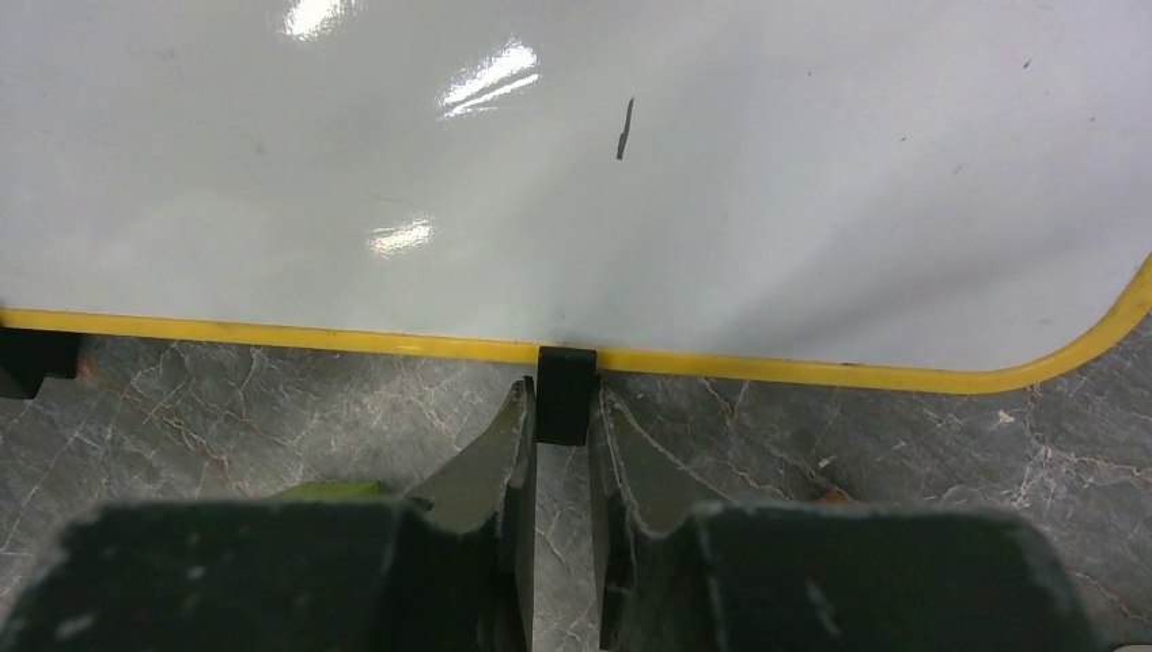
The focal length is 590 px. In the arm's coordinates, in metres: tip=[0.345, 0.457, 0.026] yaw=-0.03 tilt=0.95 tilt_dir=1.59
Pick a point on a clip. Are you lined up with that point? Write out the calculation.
Clip: at (564, 374)
Spot straight below the gripper: (566, 393)
Offset right in the picture ≈ 0.001 m
Offset up in the picture ≈ 0.005 m
Picture right, in the arm's axes = (cos(yaw), sin(yaw)) = (cos(-0.03), sin(-0.03)) = (1.000, -0.030)
Picture up, in the arm's axes = (-sin(yaw), cos(yaw)) = (0.030, 1.000)
Move = offset right · picture right + offset up · picture up = 0.001 · (1.000, -0.030) + 0.005 · (0.030, 1.000) = (0.001, 0.005) m
Target = tip + move = (0.345, 0.457) + (0.001, 0.005) = (0.346, 0.462) m
Distance to move = √(0.001² + 0.005²) = 0.005 m
Lined up (within 0.02 m)? 0.005 < 0.02, so yes
